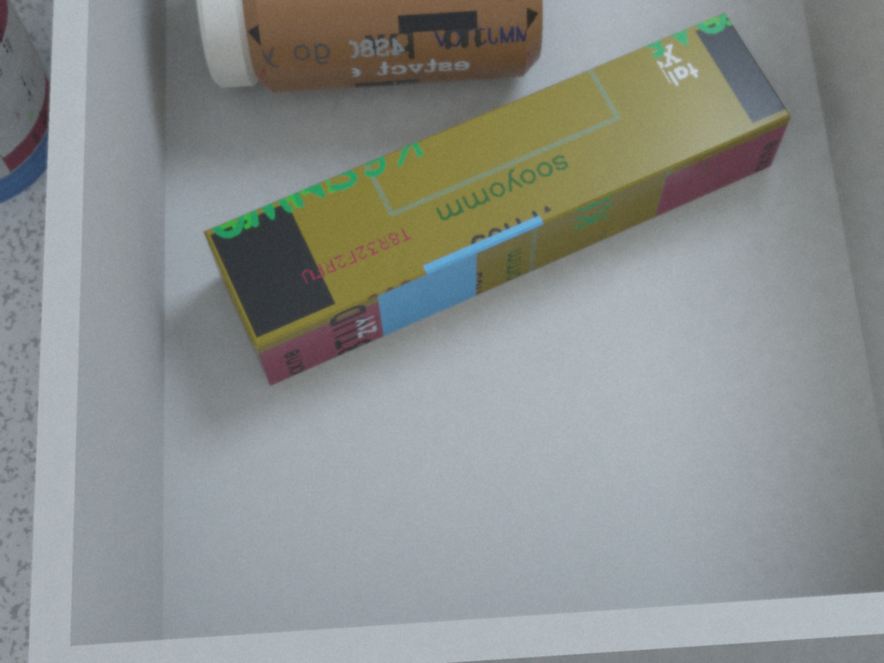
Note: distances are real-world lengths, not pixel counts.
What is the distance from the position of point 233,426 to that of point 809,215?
215mm

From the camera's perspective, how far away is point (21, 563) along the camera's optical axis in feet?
1.61

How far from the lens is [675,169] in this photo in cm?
49.9

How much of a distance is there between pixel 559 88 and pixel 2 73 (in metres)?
0.18

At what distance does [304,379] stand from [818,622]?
0.691 feet

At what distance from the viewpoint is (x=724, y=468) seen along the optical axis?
49.5 centimetres

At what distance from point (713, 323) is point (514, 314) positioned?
2.70 inches

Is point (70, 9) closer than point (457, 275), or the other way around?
point (70, 9)

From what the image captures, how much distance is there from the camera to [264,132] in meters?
0.55

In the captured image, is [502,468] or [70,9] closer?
[70,9]

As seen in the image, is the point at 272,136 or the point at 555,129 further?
the point at 272,136

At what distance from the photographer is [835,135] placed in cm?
53.0

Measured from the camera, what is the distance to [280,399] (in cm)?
50.7

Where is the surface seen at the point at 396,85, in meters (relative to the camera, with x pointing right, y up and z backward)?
(-0.017, 0.091, -0.551)

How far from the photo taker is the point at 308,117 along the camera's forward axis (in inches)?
21.54

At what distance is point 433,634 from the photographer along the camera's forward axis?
0.36 meters

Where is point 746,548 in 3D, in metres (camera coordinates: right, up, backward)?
(0.099, -0.071, -0.485)

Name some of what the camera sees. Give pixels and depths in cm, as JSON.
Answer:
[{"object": "box", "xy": [496, 197], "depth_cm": 49.2}]
